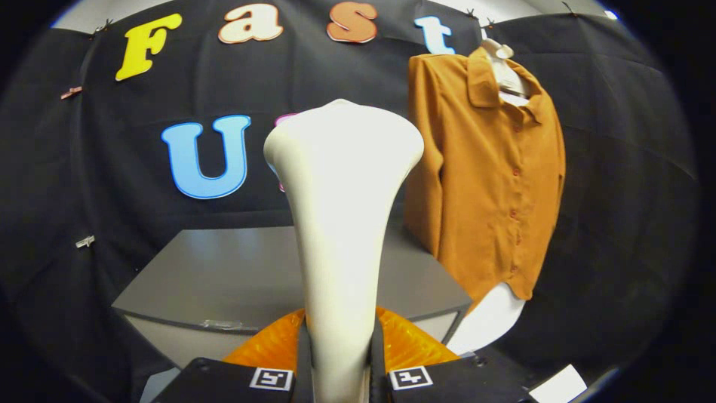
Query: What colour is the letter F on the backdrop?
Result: The letter F is yellow.
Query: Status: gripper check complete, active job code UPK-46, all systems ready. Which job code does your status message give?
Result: Job code UPK-46
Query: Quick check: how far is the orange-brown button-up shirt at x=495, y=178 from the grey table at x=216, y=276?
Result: 52.9 cm
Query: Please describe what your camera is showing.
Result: A smooth white object is held upright in front of a grey surface, with a button-up shirt hanging on the right and colourful letters on a black cloth backdrop.
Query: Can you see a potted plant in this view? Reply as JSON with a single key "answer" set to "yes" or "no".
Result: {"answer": "no"}
